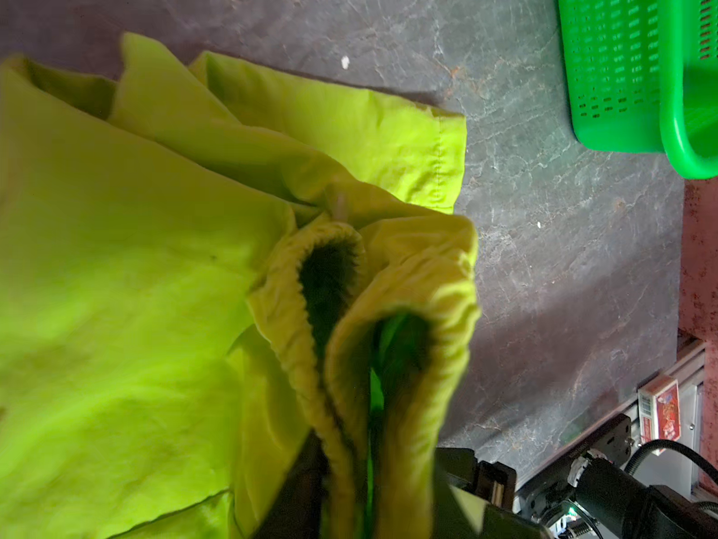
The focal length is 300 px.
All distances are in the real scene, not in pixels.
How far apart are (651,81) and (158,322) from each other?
352 millimetres

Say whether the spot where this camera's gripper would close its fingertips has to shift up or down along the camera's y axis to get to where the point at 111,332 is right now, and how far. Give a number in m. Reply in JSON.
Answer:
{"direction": "up", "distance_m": 0.024}

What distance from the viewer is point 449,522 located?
0.060 meters

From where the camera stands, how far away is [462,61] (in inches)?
9.63

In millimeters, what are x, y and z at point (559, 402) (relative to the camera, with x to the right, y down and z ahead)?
(243, 150, 363)

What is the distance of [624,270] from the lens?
37.4 centimetres

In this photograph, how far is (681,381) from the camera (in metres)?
0.471

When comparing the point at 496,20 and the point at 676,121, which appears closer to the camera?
the point at 676,121

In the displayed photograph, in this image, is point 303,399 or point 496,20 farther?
point 496,20

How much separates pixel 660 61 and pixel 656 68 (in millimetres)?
20

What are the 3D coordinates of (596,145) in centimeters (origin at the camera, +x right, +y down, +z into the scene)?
(23.1, -11.2, 28.9)

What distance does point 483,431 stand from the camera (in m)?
0.321

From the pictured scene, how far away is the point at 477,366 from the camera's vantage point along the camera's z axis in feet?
0.994

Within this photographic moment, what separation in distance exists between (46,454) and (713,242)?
0.744 meters

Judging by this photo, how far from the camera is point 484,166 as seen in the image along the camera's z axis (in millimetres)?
269

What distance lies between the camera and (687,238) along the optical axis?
0.466 m

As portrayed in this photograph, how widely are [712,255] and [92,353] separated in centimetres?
72.0

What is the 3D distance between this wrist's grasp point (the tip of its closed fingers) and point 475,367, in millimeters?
242

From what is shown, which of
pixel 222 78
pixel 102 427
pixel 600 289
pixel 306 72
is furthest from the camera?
pixel 600 289

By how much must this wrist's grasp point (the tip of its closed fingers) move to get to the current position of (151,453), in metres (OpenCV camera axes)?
(-0.112, 0.043, 0.071)

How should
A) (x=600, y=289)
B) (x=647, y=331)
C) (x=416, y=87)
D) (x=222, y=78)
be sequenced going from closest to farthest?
(x=222, y=78), (x=416, y=87), (x=600, y=289), (x=647, y=331)

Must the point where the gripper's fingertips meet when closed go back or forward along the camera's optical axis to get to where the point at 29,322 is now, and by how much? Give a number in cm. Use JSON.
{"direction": "forward", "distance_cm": 3.1}

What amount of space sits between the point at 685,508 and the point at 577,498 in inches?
3.87

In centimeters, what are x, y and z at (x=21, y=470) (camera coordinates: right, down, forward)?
(-15.3, 8.5, 14.0)

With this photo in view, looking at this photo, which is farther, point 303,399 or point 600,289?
point 600,289

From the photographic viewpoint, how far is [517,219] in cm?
29.4

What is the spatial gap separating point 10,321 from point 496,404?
367mm
